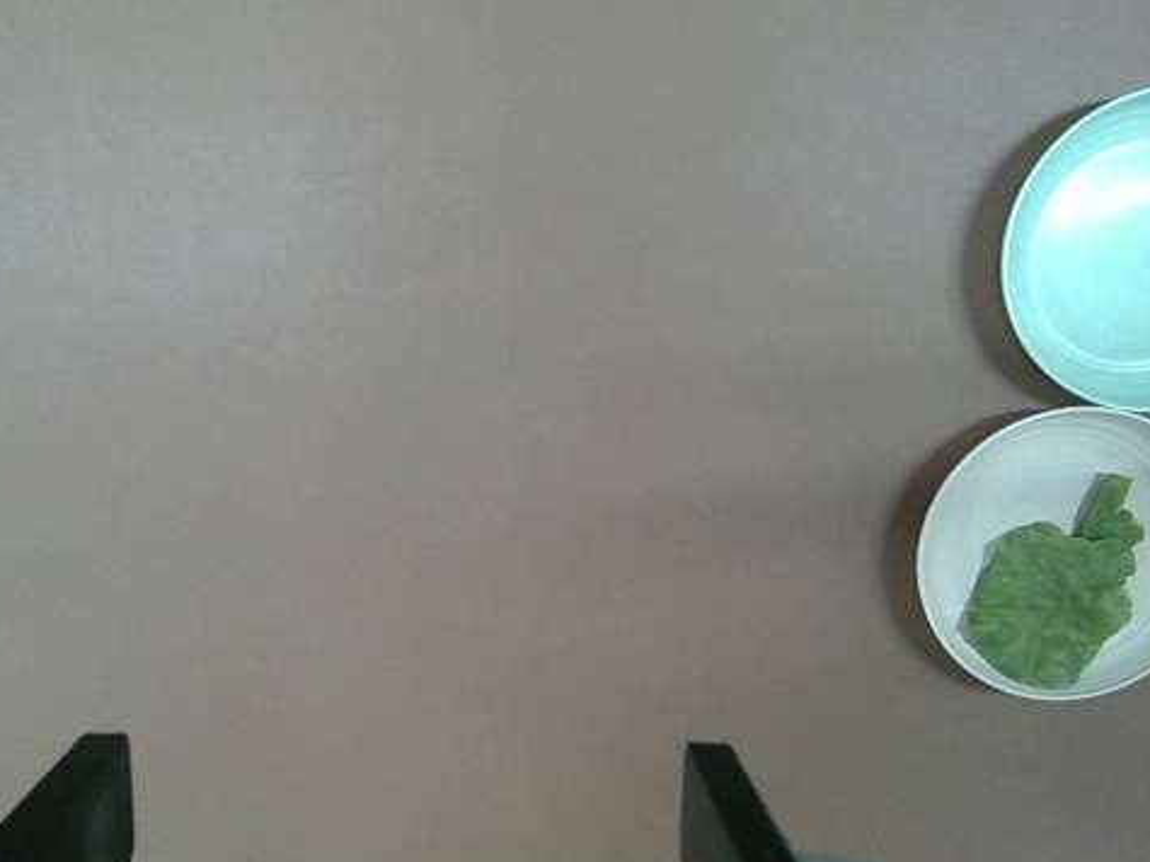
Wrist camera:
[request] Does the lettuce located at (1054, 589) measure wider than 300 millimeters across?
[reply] Nope
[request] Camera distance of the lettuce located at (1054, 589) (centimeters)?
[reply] Around 62.0 centimeters
